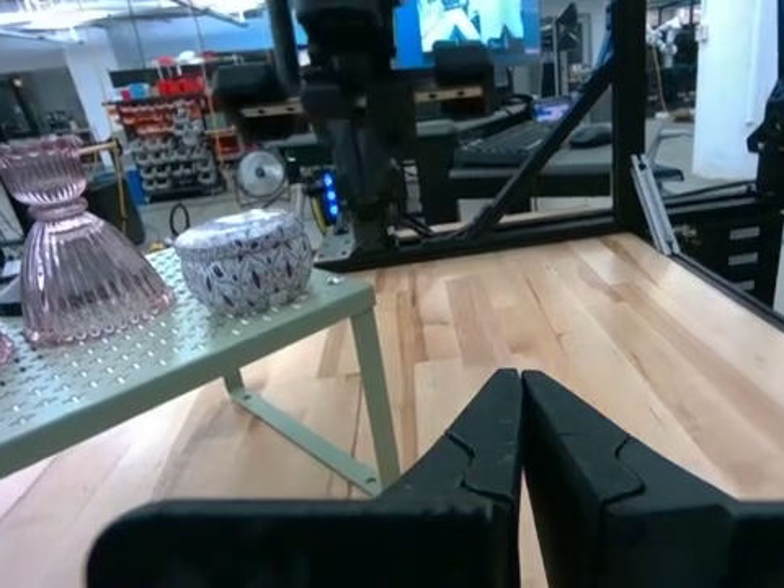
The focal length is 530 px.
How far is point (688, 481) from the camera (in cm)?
6.2
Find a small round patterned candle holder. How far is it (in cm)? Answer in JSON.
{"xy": [244, 252], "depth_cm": 24.7}
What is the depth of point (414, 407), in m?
0.41
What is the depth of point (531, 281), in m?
0.62
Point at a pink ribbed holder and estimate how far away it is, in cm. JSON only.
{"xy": [95, 291], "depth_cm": 25.5}
